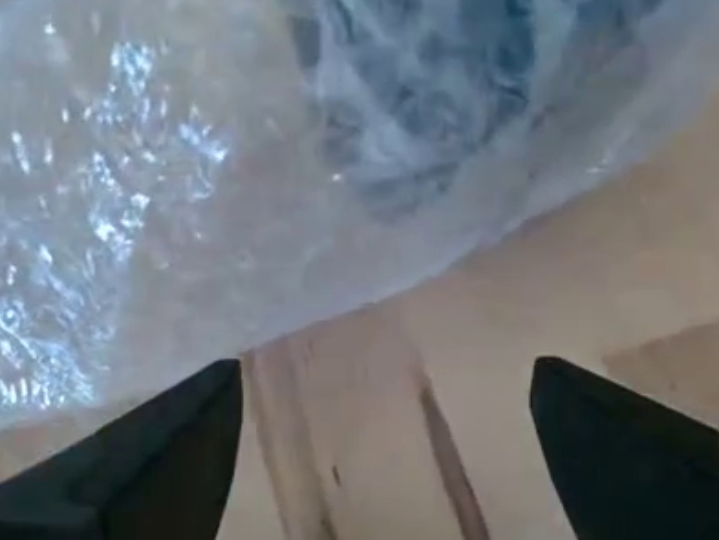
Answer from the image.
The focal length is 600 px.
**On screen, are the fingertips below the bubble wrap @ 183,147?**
yes

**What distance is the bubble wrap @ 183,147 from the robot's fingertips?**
about 95 millimetres

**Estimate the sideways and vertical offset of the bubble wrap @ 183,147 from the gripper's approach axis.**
54 millimetres to the left, 34 millimetres up

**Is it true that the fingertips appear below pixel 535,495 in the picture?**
no

